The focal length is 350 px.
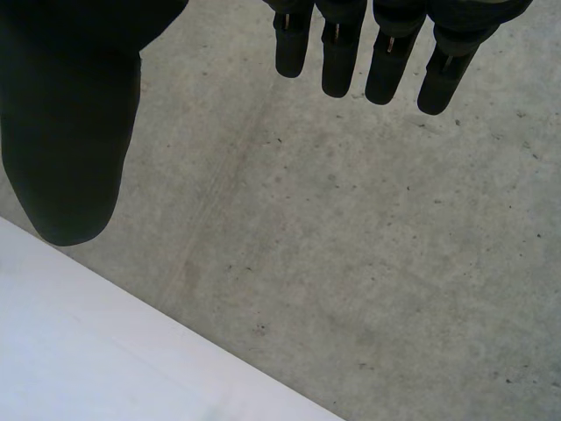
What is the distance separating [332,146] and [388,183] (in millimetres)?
129

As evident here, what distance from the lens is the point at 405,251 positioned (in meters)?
0.644

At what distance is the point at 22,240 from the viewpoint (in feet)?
2.386

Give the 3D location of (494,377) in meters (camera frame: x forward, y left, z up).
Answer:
(0.609, -0.387, -0.303)

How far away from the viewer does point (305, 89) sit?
2.263ft

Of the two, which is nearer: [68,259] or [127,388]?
[127,388]

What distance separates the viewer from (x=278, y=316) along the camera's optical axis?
2.226ft

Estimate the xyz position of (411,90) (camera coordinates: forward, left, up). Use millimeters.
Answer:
(655, -256, 223)

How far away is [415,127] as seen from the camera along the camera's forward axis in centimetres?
65.1

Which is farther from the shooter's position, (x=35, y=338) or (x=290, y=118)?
(x=290, y=118)

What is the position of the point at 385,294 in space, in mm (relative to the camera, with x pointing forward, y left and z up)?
(647, -202, -163)

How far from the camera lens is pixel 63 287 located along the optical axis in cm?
62.2

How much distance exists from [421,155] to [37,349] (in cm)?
67.7

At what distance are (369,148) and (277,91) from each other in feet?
0.714

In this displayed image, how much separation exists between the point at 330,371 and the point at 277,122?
19.55 inches

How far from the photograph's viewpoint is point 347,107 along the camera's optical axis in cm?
67.4

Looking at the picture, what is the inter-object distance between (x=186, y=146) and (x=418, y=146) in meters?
0.464

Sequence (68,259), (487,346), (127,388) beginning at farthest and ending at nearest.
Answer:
(68,259)
(487,346)
(127,388)

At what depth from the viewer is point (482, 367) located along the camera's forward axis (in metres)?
0.613

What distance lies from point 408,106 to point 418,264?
0.979ft

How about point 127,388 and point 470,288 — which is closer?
point 127,388

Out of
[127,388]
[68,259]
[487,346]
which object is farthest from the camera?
[68,259]

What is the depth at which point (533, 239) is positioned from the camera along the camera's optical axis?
23.93 inches
